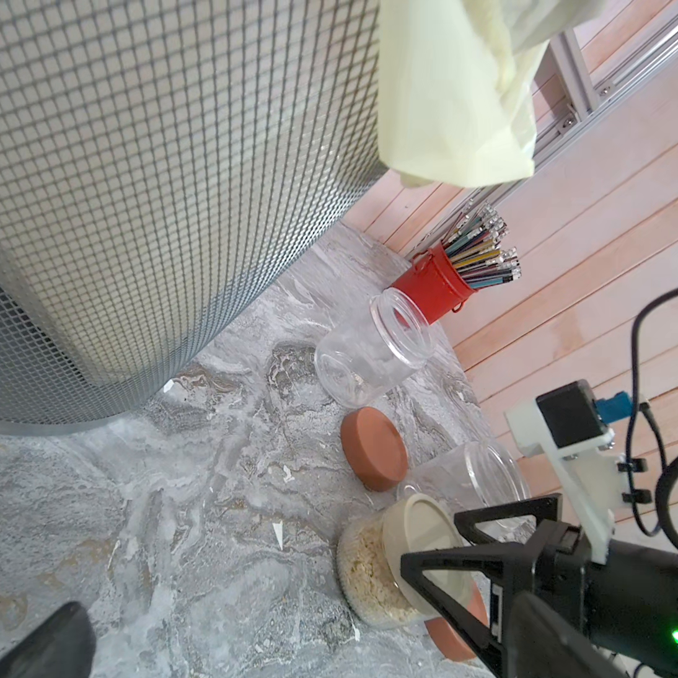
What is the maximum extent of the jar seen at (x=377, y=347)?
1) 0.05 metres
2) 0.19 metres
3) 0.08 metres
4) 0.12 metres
4
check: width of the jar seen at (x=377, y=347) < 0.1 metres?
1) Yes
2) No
1
